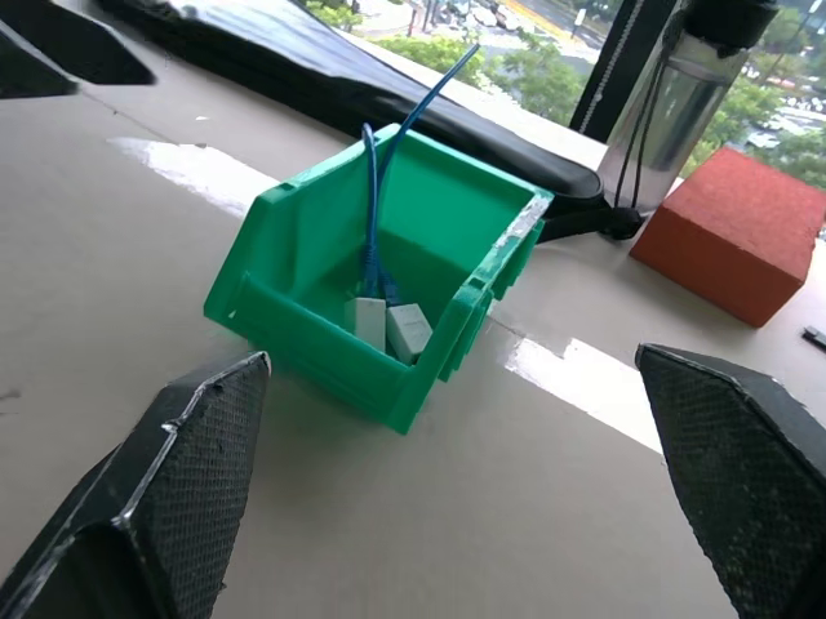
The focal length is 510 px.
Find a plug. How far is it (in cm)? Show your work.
Pixel: (408, 328)
Edge pixels: (390, 341), (427, 321)
Size in the image = sqrt((427 - 390)^2 + (341 - 321)^2) = 42 px
Physical size: about 2.3 cm
Depth = focal length * physical size / size in the image = 510 * 2.3 / 42 = 27.9 cm
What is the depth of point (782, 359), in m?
0.39
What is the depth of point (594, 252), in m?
0.45
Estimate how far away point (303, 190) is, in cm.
23.7
